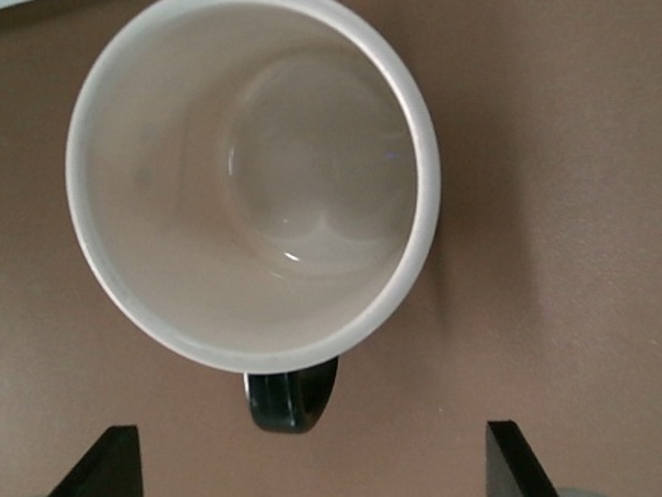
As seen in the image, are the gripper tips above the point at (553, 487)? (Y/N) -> Y.
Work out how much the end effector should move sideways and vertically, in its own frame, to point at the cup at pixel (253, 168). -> It's 0.028 m left and 0.071 m up.
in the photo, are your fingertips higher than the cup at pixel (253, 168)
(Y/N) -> N.
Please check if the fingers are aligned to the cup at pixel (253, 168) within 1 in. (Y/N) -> N
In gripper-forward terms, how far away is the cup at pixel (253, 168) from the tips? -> Around 0.077 m to go.
